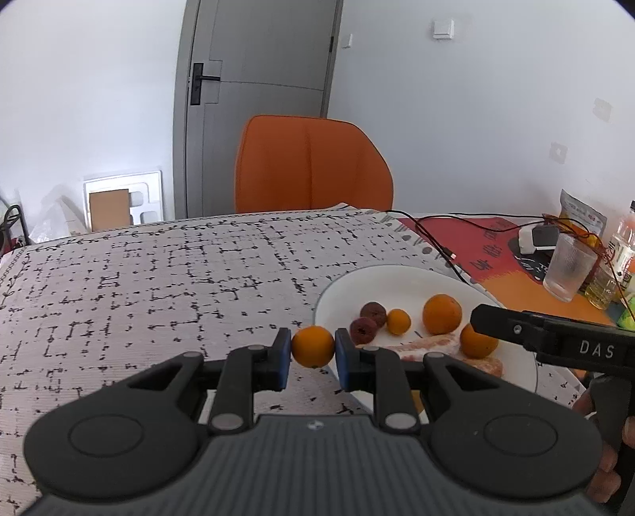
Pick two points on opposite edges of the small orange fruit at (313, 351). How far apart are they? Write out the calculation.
Physical size ~ 1.9 cm
Endpoints: (313, 326), (313, 367)
Size in the image = 367 - 326 = 41 px
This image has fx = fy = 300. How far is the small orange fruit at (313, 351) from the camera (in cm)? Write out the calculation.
Depth = focal length * physical size / size in the image = 300 * 1.9 / 41 = 13.9 cm
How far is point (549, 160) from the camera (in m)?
0.583
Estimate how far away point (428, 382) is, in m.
0.085
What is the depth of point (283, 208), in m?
0.711
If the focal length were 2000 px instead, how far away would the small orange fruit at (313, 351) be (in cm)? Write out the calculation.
Depth = focal length * physical size / size in the image = 2000 * 1.9 / 41 = 92.7 cm
